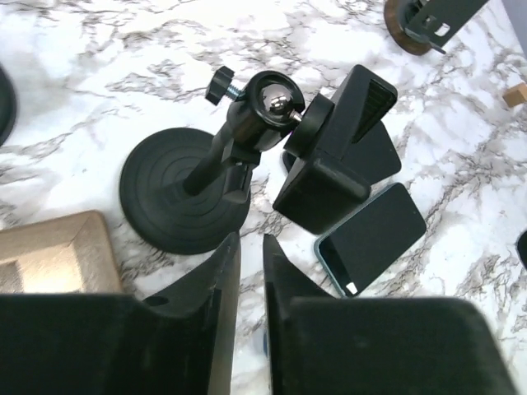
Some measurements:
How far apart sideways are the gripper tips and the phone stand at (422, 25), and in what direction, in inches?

Right 8.3 in.

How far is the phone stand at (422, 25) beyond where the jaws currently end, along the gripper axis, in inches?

14.3 in.

